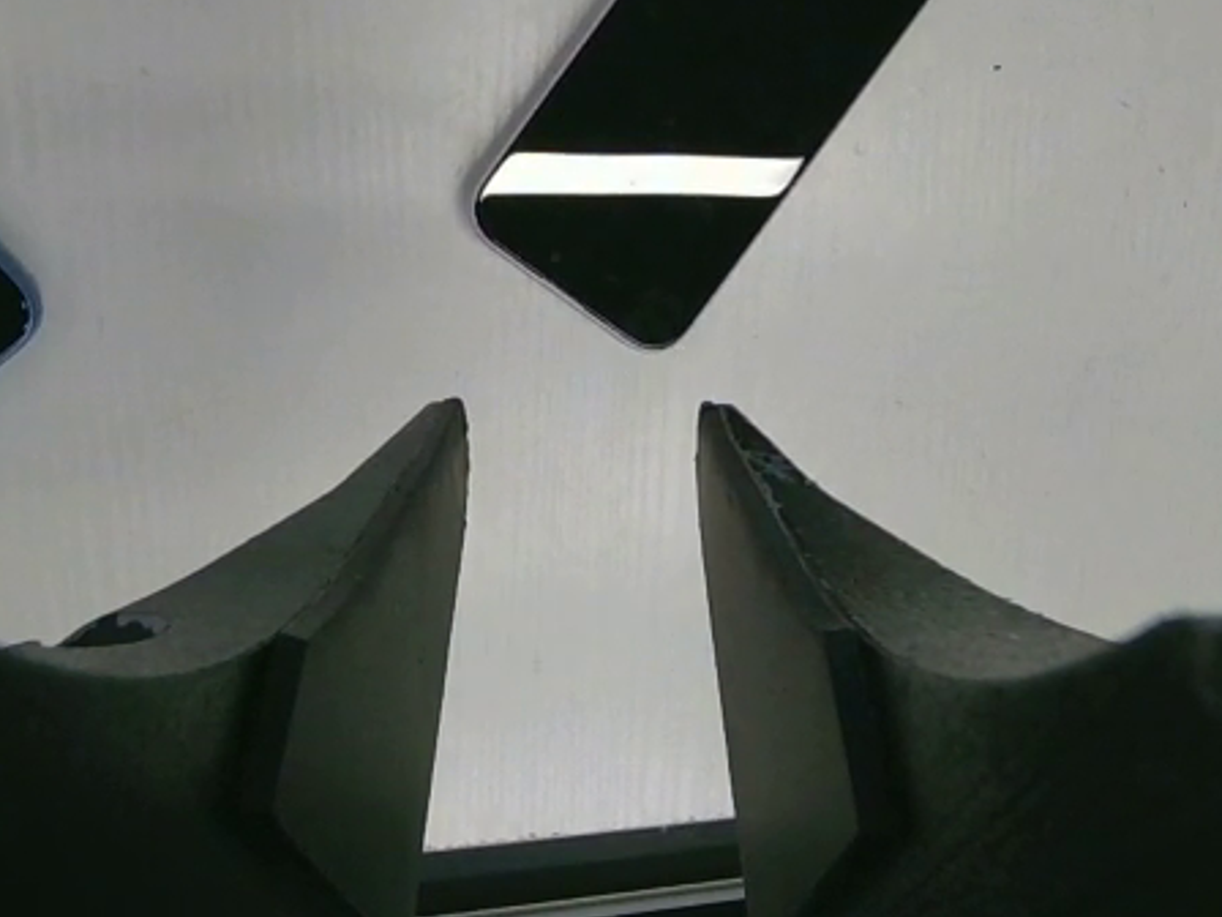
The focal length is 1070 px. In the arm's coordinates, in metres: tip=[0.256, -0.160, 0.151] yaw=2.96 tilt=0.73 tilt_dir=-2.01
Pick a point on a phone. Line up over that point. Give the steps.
Phone: pixel (705, 91)
Going straight down, the gripper lands at: (471, 273)
Error right in the image ~ 0.062 m
Error up in the image ~ 0.047 m
Image right, in the arm's axes = (cos(yaw), sin(yaw)) = (cos(2.96), sin(2.96)) = (-0.984, 0.181)
Image up, in the arm's axes = (-sin(yaw), cos(yaw)) = (-0.181, -0.984)
Move = error right * image right + error up * image up = 0.062 * (-0.984, 0.181) + 0.047 * (-0.181, -0.984) = (-0.070, -0.035) m
Goal = tip + move = (0.256, -0.160) + (-0.070, -0.035) = (0.186, -0.195) m
Length of the move = sqrt((-0.070)**2 + (-0.035)**2) = 0.078 m
Lined up before the move (within 0.02 m)? 0.078 >= 0.02, so no
